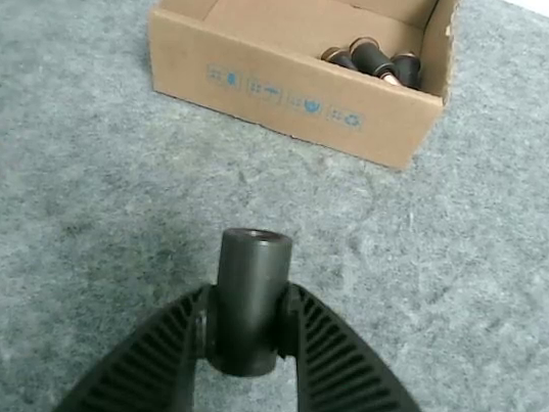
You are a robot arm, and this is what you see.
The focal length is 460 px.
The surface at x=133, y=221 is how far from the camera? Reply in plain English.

Roughly 8.5 inches from the viewpoint.

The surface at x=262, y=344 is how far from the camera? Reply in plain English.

Roughly 4.8 inches from the viewpoint.

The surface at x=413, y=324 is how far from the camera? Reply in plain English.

Roughly 8.2 inches from the viewpoint.

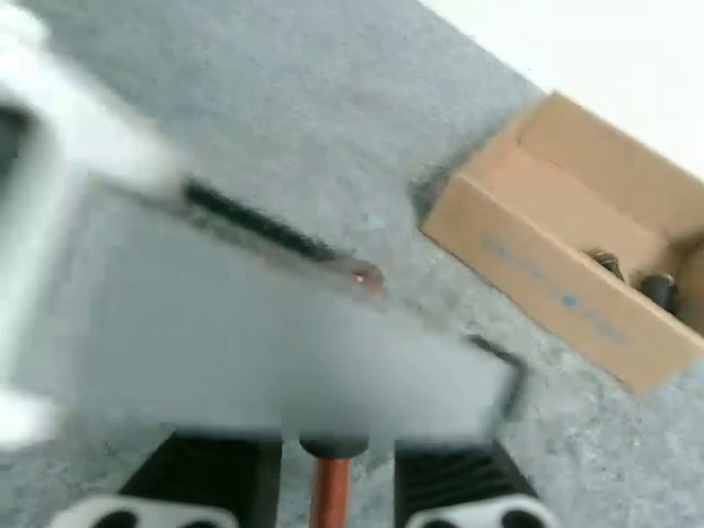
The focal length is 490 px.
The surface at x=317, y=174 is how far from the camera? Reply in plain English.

Roughly 12.1 inches from the viewpoint.

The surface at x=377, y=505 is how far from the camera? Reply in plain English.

Roughly 7.8 inches from the viewpoint.

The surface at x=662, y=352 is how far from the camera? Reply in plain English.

Roughly 9.6 inches from the viewpoint.

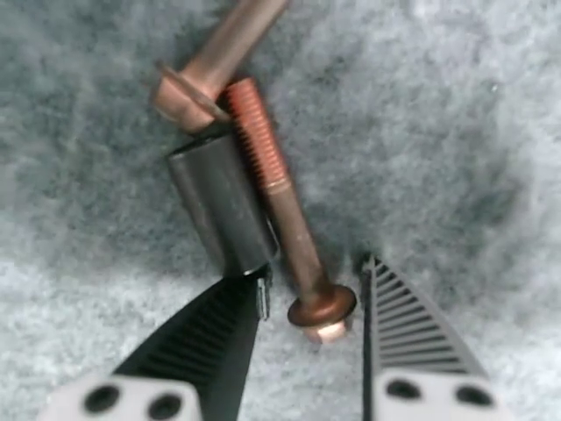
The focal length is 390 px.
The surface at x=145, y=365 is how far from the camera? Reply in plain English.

Roughly 3.3 inches from the viewpoint.

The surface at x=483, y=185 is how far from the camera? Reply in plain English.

Roughly 4.4 inches from the viewpoint.

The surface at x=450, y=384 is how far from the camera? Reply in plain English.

Roughly 2.8 inches from the viewpoint.

